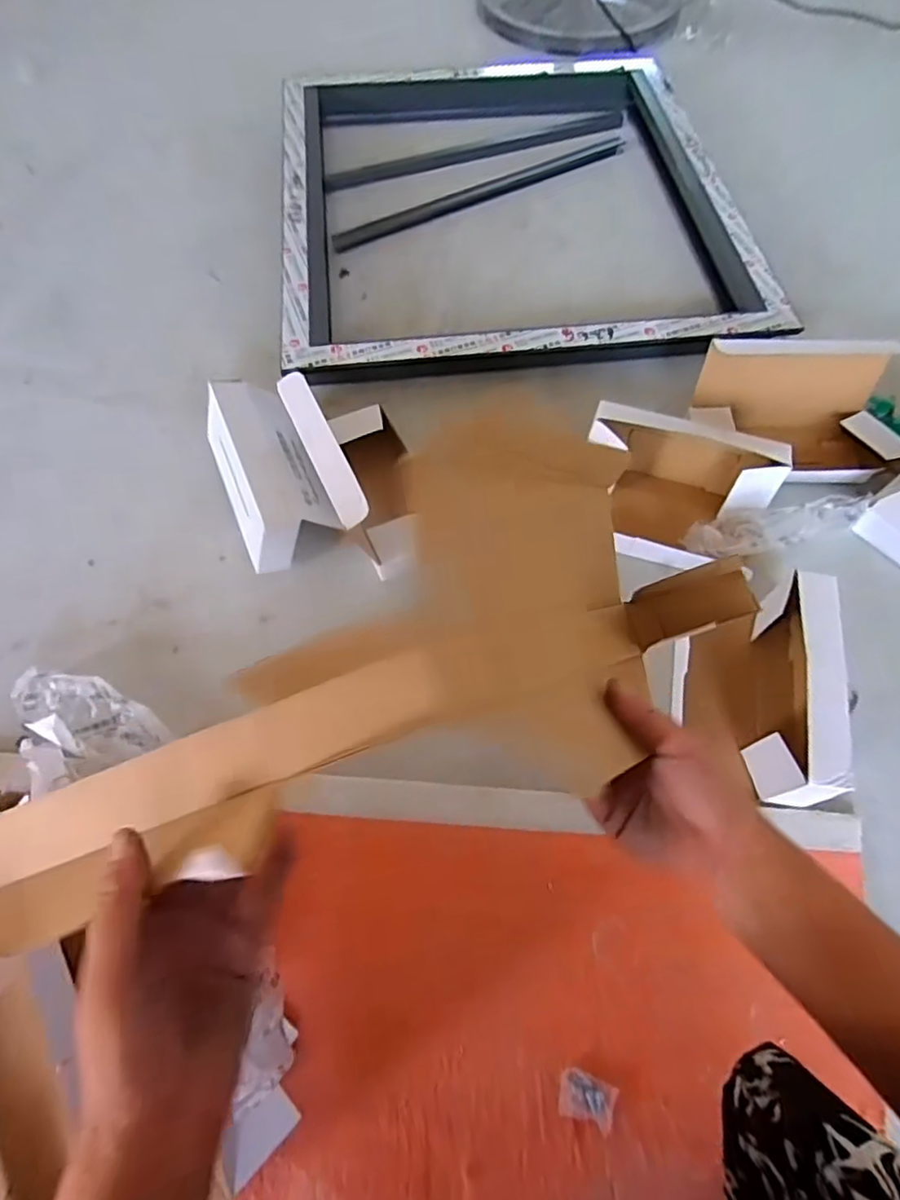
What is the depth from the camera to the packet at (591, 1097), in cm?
48.2
